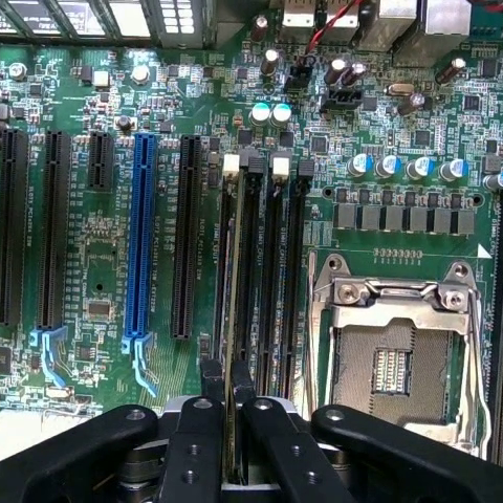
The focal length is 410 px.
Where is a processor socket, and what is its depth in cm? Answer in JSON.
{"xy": [396, 355], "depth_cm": 18.3}
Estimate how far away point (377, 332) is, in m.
0.182
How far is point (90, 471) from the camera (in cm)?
8.7
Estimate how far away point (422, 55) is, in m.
0.173
